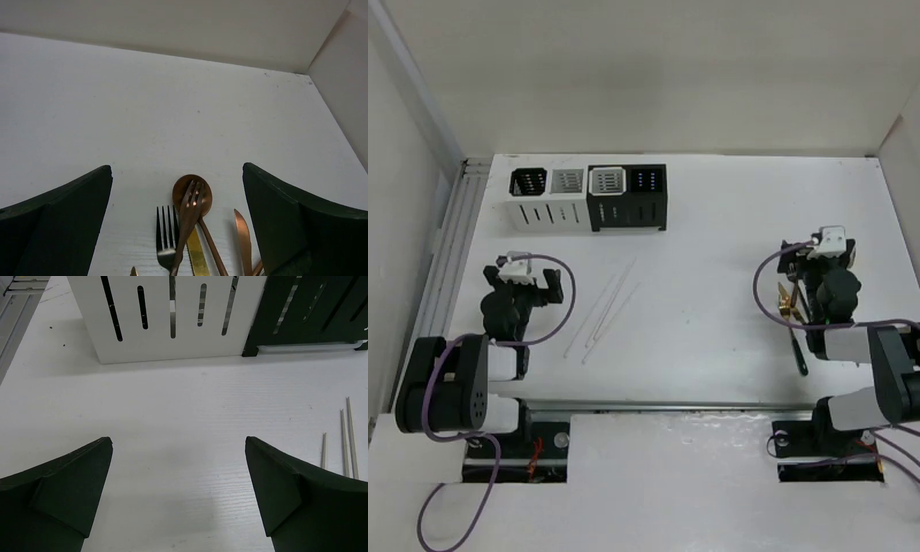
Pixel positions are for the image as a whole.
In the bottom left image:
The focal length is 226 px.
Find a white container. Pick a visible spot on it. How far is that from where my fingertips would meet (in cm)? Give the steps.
Where the fingertips would meet: at (176, 441), depth ≈ 14.9 cm
White container: at (167, 333), depth ≈ 26.0 cm
Ahead = object depth - fingertip depth = 26.0 - 14.9 = 11.1 cm
Right of the fingertips ≈ -1.5 cm
Down from the fingertips ≈ -11.3 cm
Distance = sqrt(ahead^2 + right^2 + down^2) = sqrt(11.1^2 + (-1.5)^2 + (-11.3)^2) = 15.9 cm
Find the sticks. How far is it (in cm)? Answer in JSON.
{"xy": [344, 438], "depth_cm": 23.8}
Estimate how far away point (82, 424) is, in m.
0.238
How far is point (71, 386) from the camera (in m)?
0.264
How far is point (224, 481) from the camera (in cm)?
21.0
